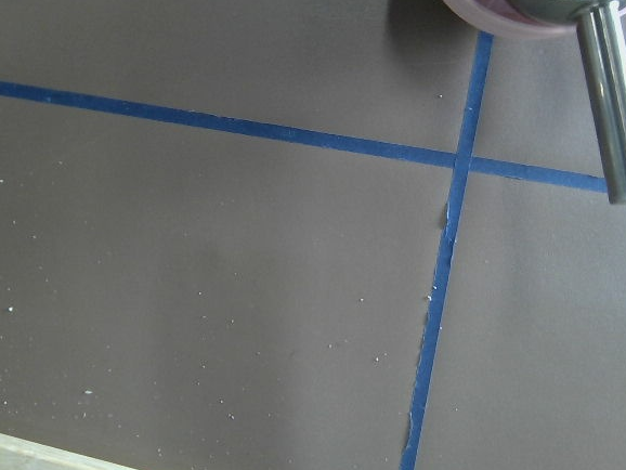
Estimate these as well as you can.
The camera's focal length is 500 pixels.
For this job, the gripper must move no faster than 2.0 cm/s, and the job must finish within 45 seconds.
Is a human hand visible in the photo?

No, none is visible.

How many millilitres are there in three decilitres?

There are 300 millilitres in three decilitres.

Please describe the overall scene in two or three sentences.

The photo shows a flat grey surface divided by crossing blue lines and scattered with small pale specks. In the upper right corner, a shiny metallic object with a long handle-like part rests at a pinkish, rounded item, both partly cut off by the frame. A pale strip runs along the lower left corner.

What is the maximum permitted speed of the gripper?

2.0 cm/s

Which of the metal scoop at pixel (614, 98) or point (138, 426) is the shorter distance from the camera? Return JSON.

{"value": "metal scoop at pixel (614, 98)"}

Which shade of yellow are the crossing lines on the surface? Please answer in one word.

Blue

